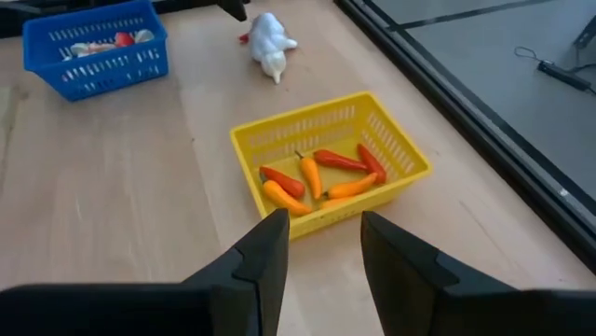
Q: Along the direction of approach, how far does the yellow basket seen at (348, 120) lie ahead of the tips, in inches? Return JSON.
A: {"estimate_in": 9.0}
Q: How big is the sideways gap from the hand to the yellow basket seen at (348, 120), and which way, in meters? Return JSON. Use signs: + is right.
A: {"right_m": 0.043}
